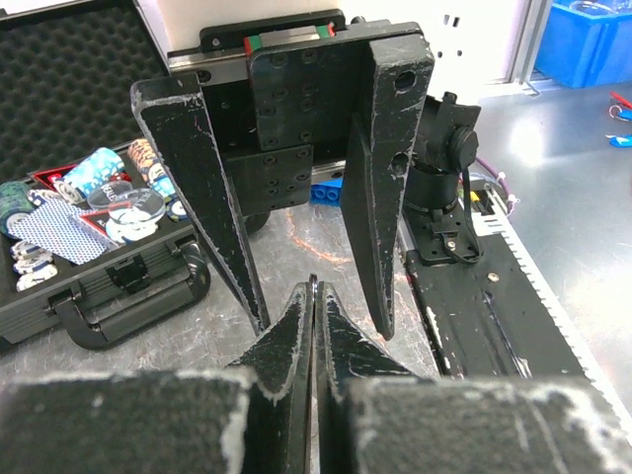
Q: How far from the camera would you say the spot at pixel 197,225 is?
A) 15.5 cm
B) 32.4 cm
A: A
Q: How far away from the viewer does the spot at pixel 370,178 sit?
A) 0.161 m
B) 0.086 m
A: A
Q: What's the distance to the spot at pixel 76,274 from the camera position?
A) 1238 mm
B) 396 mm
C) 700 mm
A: B
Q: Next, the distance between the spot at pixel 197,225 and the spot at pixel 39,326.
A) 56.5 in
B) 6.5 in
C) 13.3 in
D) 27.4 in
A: C
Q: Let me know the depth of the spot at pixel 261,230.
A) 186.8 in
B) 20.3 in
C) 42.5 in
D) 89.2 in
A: B
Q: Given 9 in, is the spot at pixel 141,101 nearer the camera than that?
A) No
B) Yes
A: B
